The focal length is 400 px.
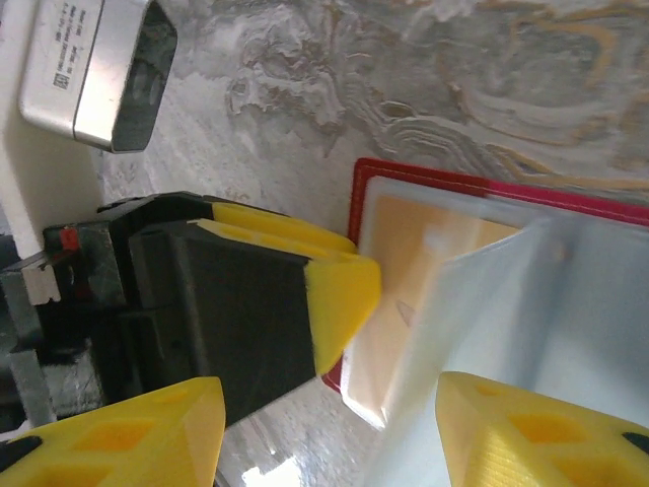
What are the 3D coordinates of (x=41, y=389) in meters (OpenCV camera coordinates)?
(-0.068, 0.034, 0.093)

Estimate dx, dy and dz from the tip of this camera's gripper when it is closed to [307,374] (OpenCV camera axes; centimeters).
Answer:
(-0.6, 0.3, 2.3)

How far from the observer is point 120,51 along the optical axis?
104 mm

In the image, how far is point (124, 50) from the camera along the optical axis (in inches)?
4.11

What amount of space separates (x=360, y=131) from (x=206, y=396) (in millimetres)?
118

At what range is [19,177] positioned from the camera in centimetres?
10.6

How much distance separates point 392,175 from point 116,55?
0.097 meters

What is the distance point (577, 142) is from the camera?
0.345ft

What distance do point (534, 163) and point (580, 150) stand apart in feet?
0.039

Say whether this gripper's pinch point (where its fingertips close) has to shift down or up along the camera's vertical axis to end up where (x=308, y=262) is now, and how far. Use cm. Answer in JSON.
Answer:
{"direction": "up", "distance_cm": 3.0}

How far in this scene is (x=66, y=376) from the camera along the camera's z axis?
9.3 cm

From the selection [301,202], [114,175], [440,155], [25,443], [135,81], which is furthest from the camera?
[114,175]

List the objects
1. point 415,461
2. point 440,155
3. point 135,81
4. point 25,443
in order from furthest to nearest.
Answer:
1. point 415,461
2. point 440,155
3. point 135,81
4. point 25,443

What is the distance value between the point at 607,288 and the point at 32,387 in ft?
0.464

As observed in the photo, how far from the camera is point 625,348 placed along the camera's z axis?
0.096 m

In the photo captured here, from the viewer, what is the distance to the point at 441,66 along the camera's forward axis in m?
0.132

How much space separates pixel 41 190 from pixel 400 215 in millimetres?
116

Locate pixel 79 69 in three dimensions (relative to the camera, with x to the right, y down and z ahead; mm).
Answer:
(-65, -46, 104)

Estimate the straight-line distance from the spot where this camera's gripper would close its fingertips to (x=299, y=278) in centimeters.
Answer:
3.1

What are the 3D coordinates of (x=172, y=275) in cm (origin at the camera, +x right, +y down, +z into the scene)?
(-4.2, 0.9, 10.8)

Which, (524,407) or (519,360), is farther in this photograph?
(519,360)

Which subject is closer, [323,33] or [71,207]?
[71,207]

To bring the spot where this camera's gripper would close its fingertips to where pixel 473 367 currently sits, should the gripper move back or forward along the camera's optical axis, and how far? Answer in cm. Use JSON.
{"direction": "forward", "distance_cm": 3.4}

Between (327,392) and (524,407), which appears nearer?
(524,407)

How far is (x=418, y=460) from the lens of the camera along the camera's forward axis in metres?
0.157

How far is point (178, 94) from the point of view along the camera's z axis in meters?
0.291

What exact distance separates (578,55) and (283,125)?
0.132 metres
